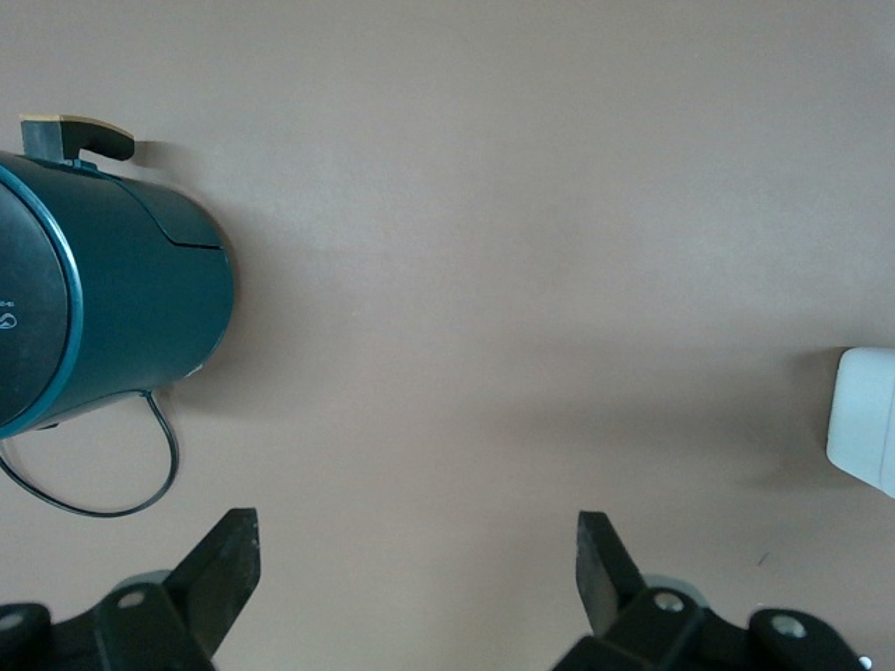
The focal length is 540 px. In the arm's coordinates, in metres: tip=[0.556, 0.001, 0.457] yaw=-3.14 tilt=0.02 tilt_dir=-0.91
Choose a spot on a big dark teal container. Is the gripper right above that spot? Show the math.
Big dark teal container: at (116, 278)
Going straight down, the gripper lands at: (448, 365)
Error right in the picture ≈ -0.247 m
Error up in the picture ≈ 0.097 m
Picture right, in the arm's axes = (cos(yaw), sin(yaw)) = (cos(-3.14), sin(-3.14)) = (-1.000, -0.002)
Picture up, in the arm's axes = (-sin(yaw), cos(yaw)) = (0.002, -1.000)
Move = error right · picture right + error up · picture up = -0.247 · (-1.000, -0.002) + 0.097 · (0.002, -1.000) = (0.247, -0.097) m
New position = tip + move = (0.556, 0.001) + (0.247, -0.097) = (0.803, -0.096) m
Length of the move = √(0.247² + (-0.097)²) = 0.265 m
Lined up (within 0.02 m)? 0.265 ≥ 0.02, so no
